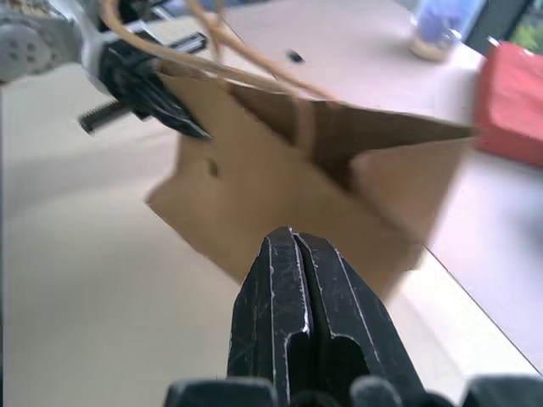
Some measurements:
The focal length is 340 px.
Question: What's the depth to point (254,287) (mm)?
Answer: 68 millimetres.

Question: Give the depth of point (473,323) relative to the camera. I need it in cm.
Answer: 27.8 centimetres.

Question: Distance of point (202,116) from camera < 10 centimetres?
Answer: No.

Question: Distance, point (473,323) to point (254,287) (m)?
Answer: 0.287 metres.

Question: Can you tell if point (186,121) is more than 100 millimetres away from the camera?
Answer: Yes.

